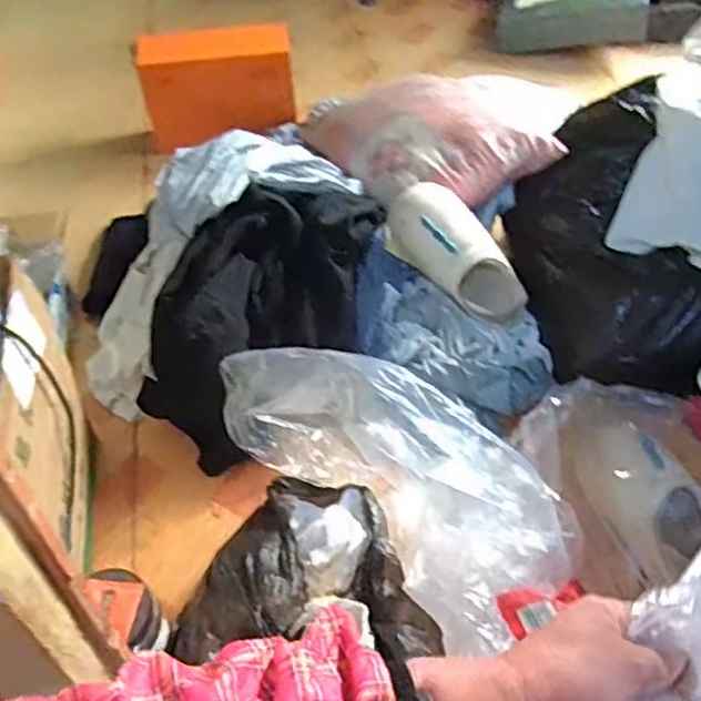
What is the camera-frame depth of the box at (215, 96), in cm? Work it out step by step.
Edge pixels: (142, 94), (293, 78)
Real span across the view ≈ 33.1 cm
Span in pixels = √((293 - 142)² + (94 - 78)²) = 152 px
Focal length ≈ 700 px
Depth = focal length × real span / span in pixels = 700 × 33.1 / 152 = 152.4 cm
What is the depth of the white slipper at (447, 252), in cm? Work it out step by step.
Edge pixels: (393, 200), (526, 303)
Real span across the view ≈ 26.5 cm
Span in pixels = √((526 - 393)² + (303 - 200)²) = 168 px
Depth = focal length × real span / span in pixels = 700 × 26.5 / 168 = 110.4 cm
